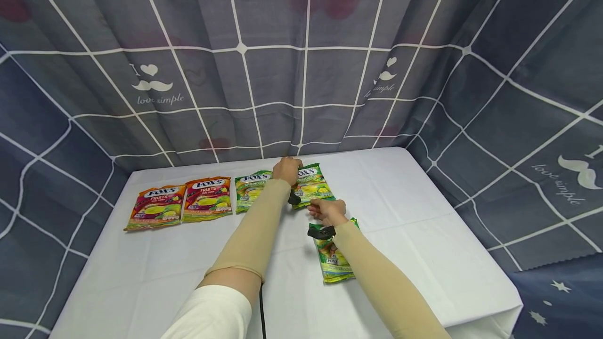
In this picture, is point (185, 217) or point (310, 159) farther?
point (310, 159)

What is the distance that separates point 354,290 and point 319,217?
215 millimetres

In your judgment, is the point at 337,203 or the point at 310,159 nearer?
the point at 337,203

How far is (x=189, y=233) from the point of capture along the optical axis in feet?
1.92

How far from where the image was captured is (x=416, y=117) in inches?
30.26

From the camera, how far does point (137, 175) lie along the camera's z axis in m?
0.74

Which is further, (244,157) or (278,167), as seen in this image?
(244,157)

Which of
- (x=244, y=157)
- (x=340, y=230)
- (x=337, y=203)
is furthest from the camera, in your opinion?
(x=244, y=157)

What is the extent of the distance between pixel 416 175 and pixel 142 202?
87.7 centimetres

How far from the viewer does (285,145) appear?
2.537 feet

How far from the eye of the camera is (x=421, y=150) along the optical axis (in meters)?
0.81

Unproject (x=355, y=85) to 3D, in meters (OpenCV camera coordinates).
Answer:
(0.141, -0.257, 0.597)

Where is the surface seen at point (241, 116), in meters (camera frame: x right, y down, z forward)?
(-0.182, -0.171, 0.633)

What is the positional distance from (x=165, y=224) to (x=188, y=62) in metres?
0.46

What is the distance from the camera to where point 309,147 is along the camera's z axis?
0.78m

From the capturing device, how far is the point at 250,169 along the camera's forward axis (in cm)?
77.0

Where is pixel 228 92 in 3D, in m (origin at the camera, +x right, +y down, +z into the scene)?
(-0.200, -0.226, 0.574)

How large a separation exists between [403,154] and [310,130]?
40.9 cm

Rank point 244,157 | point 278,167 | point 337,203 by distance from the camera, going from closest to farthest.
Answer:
point 337,203, point 278,167, point 244,157

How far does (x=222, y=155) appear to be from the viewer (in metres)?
0.76

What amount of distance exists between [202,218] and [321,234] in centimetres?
34.2

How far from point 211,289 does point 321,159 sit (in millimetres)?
619

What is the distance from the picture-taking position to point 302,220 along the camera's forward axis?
625 mm
